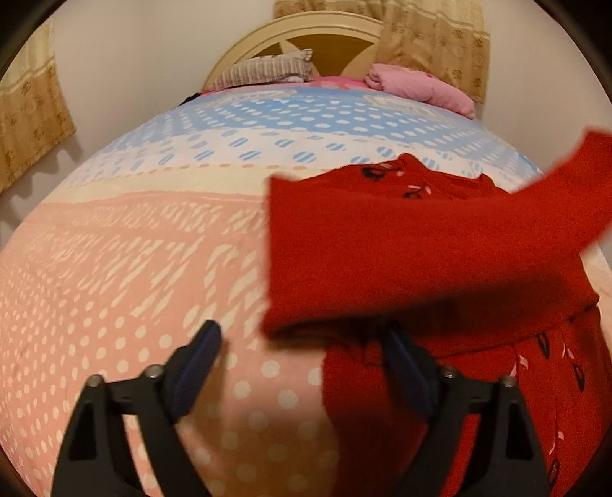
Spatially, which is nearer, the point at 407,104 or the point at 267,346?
the point at 267,346

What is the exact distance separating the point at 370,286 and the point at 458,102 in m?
1.32

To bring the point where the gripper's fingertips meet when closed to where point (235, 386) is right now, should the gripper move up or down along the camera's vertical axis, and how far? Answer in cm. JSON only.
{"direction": "down", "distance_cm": 3.1}

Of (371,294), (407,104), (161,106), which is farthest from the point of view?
(161,106)

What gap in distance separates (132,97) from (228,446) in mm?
2131

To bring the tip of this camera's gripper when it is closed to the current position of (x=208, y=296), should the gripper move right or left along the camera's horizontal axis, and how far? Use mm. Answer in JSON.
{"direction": "left", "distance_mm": 61}

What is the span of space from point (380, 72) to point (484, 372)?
4.514ft

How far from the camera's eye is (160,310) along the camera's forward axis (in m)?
0.14

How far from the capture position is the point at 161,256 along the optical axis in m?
0.17

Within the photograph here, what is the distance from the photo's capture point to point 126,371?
0.351 feet

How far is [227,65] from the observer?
118.5 centimetres

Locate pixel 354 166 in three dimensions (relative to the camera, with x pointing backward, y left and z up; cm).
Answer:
(-24.8, -6.4, 10.9)

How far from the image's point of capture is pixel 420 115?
0.56 m

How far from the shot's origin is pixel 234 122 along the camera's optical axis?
43.4 cm

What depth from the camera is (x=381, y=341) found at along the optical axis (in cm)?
11.0

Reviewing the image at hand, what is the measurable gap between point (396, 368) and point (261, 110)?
625 mm

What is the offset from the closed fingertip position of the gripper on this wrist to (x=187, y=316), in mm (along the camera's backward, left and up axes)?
(-7, 72, -1)

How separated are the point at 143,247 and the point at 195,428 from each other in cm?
16.4

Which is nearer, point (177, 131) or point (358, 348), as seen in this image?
point (358, 348)

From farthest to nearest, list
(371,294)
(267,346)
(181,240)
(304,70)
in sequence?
(304,70) > (181,240) > (267,346) > (371,294)

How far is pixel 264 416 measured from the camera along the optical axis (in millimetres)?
97

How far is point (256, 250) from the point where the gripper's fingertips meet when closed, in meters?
0.07

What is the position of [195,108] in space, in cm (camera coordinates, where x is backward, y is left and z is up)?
(-69.3, 39.8, 58.7)

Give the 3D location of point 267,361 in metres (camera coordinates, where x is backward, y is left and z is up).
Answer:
(-0.118, 0.017, -0.054)

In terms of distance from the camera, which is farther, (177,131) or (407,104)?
(407,104)

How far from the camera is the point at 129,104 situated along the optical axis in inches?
44.23

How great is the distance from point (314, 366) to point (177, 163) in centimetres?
33.0
